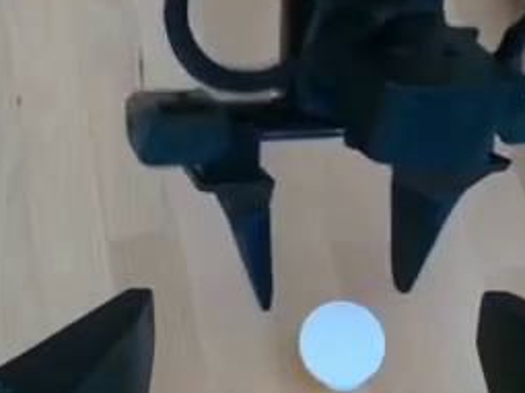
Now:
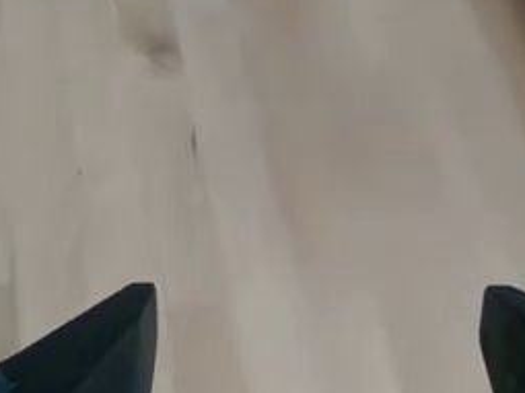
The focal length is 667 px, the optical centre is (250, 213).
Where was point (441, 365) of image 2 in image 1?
[388, 293]
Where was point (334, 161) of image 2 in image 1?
hidden
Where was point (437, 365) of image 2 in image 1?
[384, 293]
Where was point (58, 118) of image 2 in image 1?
out of view
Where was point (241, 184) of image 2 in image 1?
hidden
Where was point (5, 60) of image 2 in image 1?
out of view
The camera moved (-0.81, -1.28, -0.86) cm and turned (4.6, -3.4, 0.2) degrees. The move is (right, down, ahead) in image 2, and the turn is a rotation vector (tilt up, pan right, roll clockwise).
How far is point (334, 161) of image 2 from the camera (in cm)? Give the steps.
Match in image 1: hidden, so can't triangulate
Depth ≈ 49.1 cm
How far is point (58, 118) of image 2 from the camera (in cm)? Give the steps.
Match in image 1: out of view, so can't triangulate
Depth ≈ 51.2 cm
